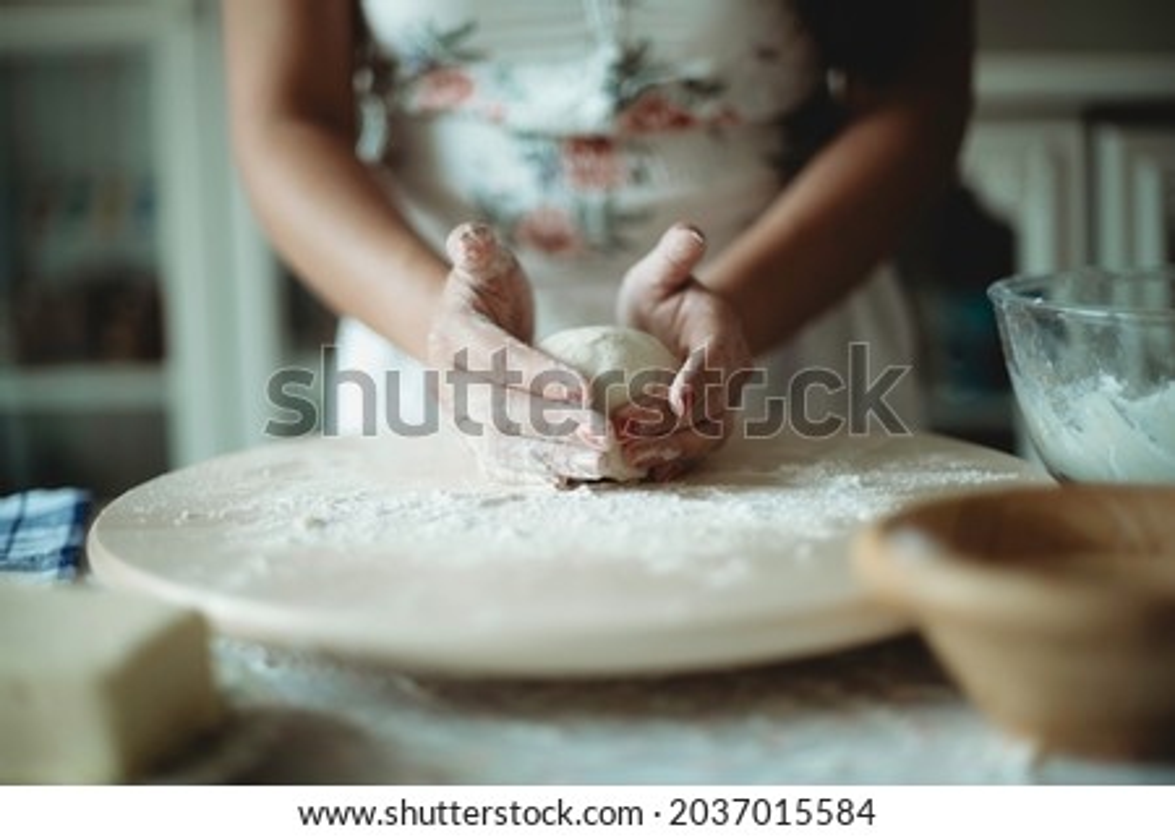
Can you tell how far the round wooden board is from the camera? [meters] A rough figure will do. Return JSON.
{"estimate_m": 1.2}

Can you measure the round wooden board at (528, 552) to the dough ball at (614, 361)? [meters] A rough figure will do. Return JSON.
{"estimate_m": 0.2}

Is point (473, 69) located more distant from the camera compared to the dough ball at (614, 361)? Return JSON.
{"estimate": true}

